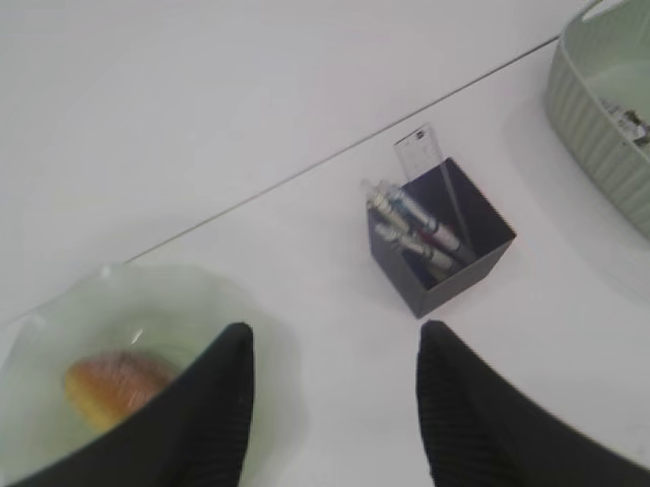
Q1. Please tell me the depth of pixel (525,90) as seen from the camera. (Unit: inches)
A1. About 18.9 in

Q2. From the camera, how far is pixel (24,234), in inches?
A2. About 19.1 in

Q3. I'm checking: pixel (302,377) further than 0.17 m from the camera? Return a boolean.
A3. True

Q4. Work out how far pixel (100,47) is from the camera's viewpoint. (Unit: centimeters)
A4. About 55.2 cm

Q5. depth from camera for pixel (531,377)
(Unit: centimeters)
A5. About 39.6 cm

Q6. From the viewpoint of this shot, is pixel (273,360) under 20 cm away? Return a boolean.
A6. False

